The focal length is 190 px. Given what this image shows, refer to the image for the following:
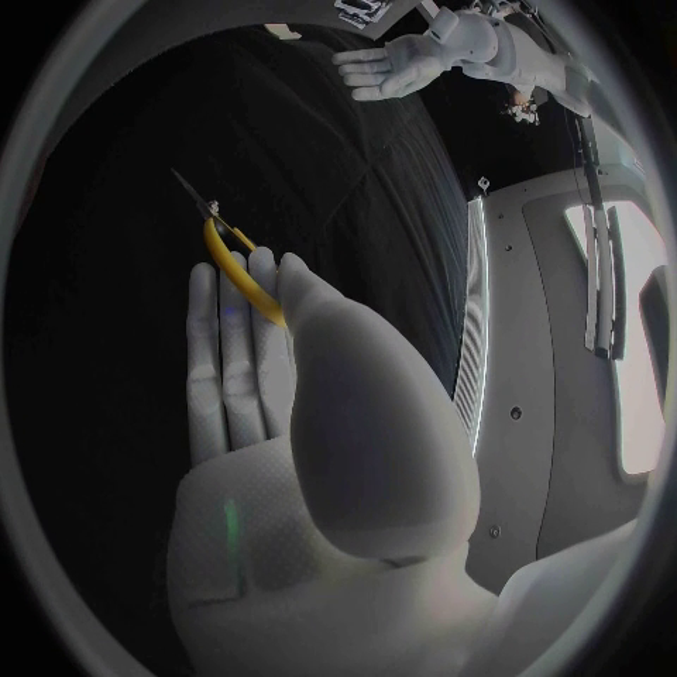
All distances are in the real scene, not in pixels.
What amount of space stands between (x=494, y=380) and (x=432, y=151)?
5.411ft

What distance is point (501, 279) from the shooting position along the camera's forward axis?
129.7 cm

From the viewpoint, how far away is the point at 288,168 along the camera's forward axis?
0.490 meters

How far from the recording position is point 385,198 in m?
0.783

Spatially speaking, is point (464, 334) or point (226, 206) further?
point (464, 334)

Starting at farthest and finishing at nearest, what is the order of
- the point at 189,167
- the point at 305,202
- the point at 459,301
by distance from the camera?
the point at 459,301 > the point at 305,202 > the point at 189,167

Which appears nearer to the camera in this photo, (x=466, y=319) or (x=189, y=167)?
(x=189, y=167)

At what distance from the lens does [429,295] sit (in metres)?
1.030

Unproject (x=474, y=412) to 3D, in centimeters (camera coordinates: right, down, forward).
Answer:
(101.8, 43.1, 109.8)

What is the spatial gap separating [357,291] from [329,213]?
0.237 m

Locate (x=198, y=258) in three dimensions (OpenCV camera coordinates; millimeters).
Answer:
(-312, -147, 360)

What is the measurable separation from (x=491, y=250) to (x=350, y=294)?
1894mm

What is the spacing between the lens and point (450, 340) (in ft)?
4.076

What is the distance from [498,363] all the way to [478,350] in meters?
0.191

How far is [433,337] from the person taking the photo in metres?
1.061

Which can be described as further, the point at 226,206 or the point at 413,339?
the point at 413,339

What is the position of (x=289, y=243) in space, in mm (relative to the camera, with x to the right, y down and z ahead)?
(-121, -213, 501)

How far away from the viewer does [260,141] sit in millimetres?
432

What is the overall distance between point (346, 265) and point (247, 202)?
1.156 ft

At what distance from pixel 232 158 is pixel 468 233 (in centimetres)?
240.9

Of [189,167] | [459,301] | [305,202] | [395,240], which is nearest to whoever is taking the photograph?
[189,167]

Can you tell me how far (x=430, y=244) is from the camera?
3.539ft

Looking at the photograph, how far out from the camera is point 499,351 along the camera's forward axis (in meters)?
1.116
